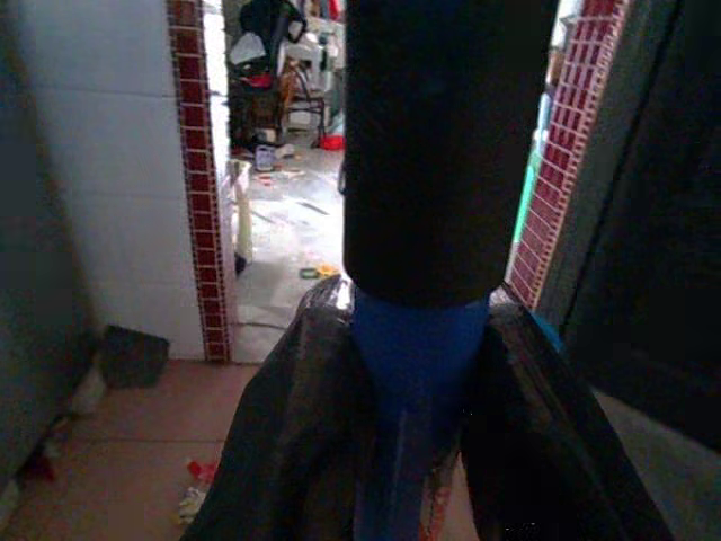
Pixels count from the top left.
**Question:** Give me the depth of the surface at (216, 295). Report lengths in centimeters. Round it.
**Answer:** It's about 115 centimeters away.

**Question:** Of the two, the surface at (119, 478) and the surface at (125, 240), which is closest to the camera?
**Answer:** The surface at (119, 478), it seems.

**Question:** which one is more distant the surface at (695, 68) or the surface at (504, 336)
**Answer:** That's the surface at (695, 68).

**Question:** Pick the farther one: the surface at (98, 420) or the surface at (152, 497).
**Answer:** I'd go with the surface at (98, 420).

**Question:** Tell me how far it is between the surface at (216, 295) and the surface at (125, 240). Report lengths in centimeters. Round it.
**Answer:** Straight line: 25 centimeters.

